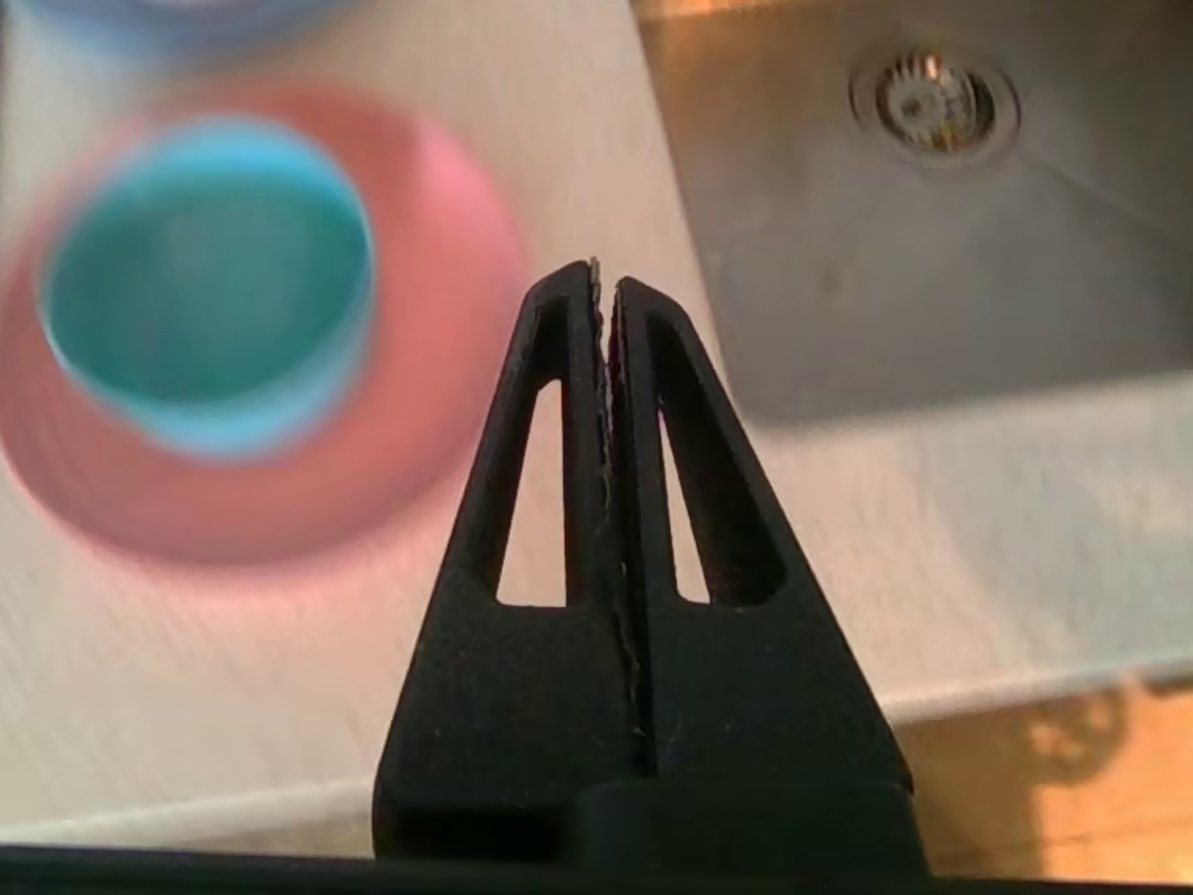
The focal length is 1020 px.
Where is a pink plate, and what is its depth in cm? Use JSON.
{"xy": [161, 506], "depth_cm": 33.7}
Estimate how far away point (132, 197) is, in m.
0.356
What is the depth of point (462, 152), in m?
0.409
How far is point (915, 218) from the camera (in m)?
0.662
